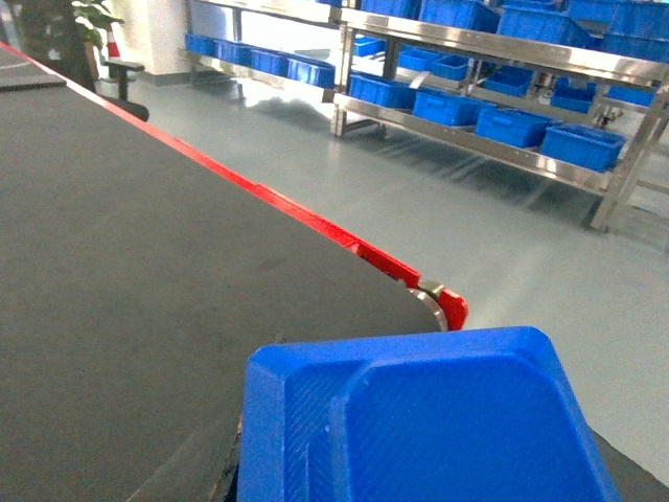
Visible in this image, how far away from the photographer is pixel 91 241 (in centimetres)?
52.4

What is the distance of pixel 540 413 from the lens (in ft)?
0.199

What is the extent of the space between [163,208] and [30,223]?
16.0 centimetres

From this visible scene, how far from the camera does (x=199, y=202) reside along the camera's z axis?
636 millimetres

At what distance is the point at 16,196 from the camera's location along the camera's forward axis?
1.967 ft

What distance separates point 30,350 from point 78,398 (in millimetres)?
78

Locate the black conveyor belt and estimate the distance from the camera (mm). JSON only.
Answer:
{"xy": [157, 261], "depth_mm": 501}

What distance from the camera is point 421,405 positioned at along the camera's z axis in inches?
2.45

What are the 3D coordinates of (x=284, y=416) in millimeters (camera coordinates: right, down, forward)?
(-9, 25, 67)

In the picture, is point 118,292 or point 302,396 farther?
point 118,292

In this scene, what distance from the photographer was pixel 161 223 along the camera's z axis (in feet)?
1.889

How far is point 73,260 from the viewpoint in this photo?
486mm

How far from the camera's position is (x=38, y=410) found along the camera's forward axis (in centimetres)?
32.4

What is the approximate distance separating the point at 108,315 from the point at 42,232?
0.670 ft

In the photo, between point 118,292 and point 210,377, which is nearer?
point 210,377

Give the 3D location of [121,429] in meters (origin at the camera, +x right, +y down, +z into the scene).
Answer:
(-0.169, 0.127, 0.320)

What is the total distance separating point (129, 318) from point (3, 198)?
0.348m

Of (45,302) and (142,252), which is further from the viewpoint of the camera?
(142,252)
